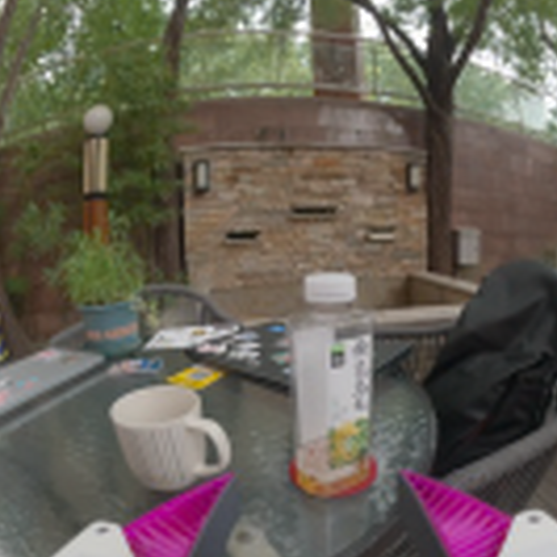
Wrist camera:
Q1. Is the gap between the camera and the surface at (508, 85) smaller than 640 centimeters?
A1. Yep.

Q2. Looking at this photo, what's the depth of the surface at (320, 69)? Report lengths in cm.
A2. It's about 360.0 centimeters away.

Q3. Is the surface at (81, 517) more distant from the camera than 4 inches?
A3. Yep.

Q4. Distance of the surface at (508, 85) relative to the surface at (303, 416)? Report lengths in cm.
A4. I get 535.3 centimeters.

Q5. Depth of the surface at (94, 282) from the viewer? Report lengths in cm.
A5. Around 74.4 centimeters.

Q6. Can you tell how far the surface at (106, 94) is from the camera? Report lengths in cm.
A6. I'd estimate 271.4 centimeters.

